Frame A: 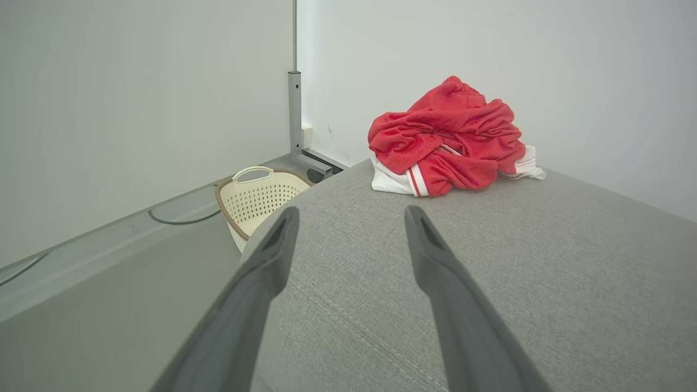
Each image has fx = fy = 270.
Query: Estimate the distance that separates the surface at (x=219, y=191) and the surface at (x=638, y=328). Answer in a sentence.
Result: The Euclidean distance from the surface at (x=219, y=191) to the surface at (x=638, y=328) measures 77.1 cm.
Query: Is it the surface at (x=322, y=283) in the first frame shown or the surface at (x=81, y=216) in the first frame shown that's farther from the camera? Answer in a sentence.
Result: Between the surface at (x=322, y=283) in the first frame shown and the surface at (x=81, y=216) in the first frame shown, the object deeper in the scene is the surface at (x=81, y=216) in the first frame shown.
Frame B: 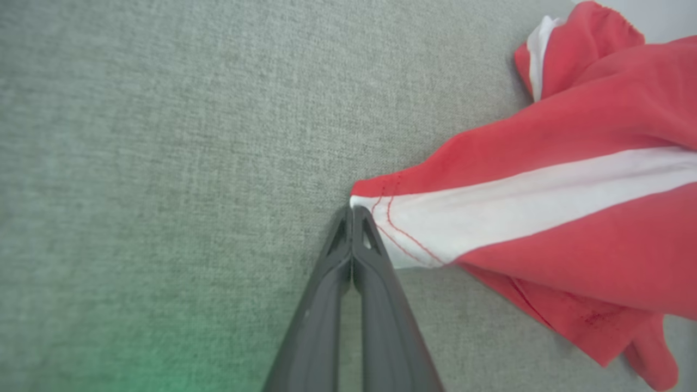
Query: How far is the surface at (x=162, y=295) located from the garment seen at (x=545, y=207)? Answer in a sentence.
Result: A straight line from the surface at (x=162, y=295) to the garment seen at (x=545, y=207) would be 14.9 cm long.
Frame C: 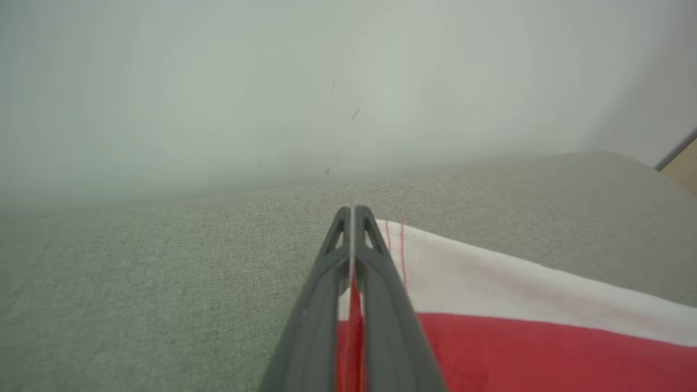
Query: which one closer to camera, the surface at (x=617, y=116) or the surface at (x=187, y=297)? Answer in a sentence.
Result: Of the surface at (x=617, y=116) and the surface at (x=187, y=297), the lower depth value goes to the surface at (x=187, y=297).
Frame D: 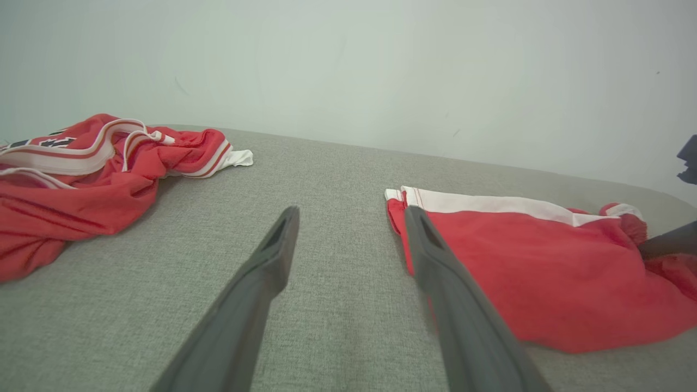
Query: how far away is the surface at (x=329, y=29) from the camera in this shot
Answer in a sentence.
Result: The camera sees the surface at (x=329, y=29) at a depth of 46.8 cm.
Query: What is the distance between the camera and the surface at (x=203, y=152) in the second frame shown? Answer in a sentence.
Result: The z-distance from the camera to the surface at (x=203, y=152) in the second frame shown is 8.4 cm.
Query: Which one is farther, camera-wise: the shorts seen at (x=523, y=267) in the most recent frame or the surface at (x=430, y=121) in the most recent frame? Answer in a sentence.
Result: Depth comparison of the shorts seen at (x=523, y=267) in the most recent frame and the surface at (x=430, y=121) in the most recent frame: the farther is the surface at (x=430, y=121) in the most recent frame.
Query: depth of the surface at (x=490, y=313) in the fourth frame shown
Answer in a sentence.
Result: The surface at (x=490, y=313) in the fourth frame shown appears at a camera distance of 6.3 cm.
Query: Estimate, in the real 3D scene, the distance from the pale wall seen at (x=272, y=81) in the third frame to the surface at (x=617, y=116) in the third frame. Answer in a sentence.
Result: The vector from the pale wall seen at (x=272, y=81) in the third frame to the surface at (x=617, y=116) in the third frame has a length of 71.2 cm.
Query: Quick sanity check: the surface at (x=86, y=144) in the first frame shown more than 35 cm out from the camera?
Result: yes
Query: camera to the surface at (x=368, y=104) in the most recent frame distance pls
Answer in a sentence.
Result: From the lens, the surface at (x=368, y=104) in the most recent frame is about 54.1 cm away.
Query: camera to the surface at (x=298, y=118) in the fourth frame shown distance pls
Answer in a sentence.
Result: The surface at (x=298, y=118) in the fourth frame shown has a depth from the camera of 55.8 cm.
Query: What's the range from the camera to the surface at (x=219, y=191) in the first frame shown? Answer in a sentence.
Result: Measured from the camera, the surface at (x=219, y=191) in the first frame shown is 69.2 cm away.
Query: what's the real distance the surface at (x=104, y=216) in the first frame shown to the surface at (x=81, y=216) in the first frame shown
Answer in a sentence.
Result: The surface at (x=104, y=216) in the first frame shown and the surface at (x=81, y=216) in the first frame shown are 4.4 cm apart.
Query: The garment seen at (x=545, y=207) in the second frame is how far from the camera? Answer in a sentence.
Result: By my estimate, the garment seen at (x=545, y=207) in the second frame is 11.5 cm from the camera.
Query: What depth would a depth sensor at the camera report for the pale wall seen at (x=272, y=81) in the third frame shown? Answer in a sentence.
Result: The z-distance from the camera to the pale wall seen at (x=272, y=81) in the third frame shown is 27.5 cm.
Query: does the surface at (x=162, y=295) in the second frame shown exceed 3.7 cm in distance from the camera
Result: yes
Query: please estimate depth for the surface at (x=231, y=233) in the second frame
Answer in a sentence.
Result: The scene depth at the surface at (x=231, y=233) in the second frame is 8.3 cm.
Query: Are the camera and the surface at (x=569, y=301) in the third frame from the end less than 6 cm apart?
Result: no
